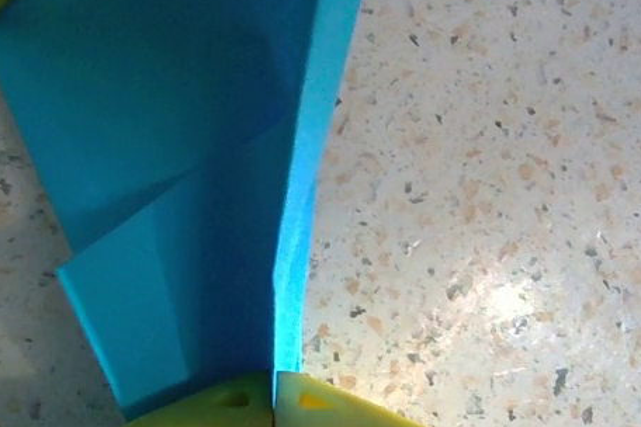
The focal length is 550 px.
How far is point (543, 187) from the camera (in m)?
0.114
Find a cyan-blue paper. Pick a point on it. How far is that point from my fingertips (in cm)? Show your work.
Where the fingertips would meet: at (273, 403), depth ≈ 9.3 cm
Cyan-blue paper: at (170, 66), depth ≈ 10.0 cm
Forward = object depth - fingertip depth = 10.0 - 9.3 = 0.7 cm
Right of the fingertips ≈ -1.9 cm
Down from the fingertips ≈ -5.9 cm
Total distance = sqrt(forward^2 + right^2 + down^2) = sqrt(0.7^2 + (-1.9)^2 + (-5.9)^2) = 6.2 cm
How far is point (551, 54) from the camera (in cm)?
11.8
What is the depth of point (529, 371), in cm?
10.9
